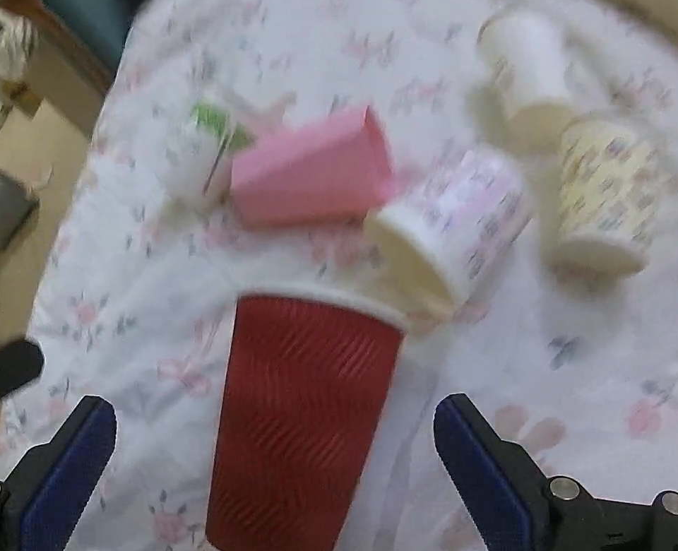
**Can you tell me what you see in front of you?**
I see several paper cups, some plain and some patterned, on a pale floral cloth, with the dark fingers of my gripper at the lower edge.

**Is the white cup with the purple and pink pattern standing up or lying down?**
Lying on its side

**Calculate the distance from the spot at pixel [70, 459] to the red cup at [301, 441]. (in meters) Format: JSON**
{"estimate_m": 0.103}

